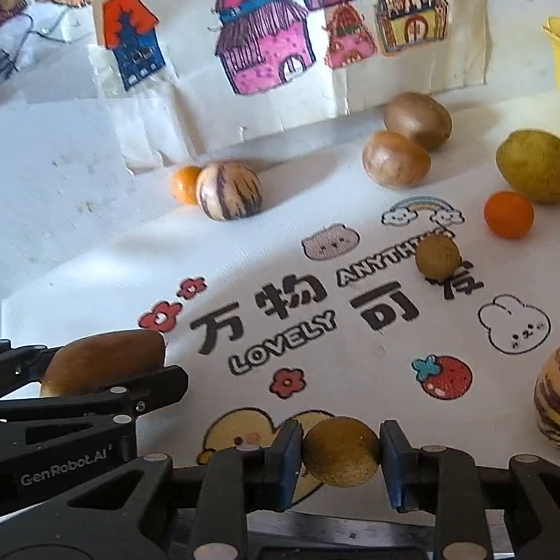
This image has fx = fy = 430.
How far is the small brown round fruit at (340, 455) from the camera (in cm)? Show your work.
Physical span ≈ 2.3 cm
Endpoints: (340, 416), (340, 487)
Span in the image = 487 - 416 = 71 px
Distance = focal length × physical span / span in the image = 430 × 2.3 / 71 = 13.9 cm
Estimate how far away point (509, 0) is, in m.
0.329
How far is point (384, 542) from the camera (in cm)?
14.0
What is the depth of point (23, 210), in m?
0.281
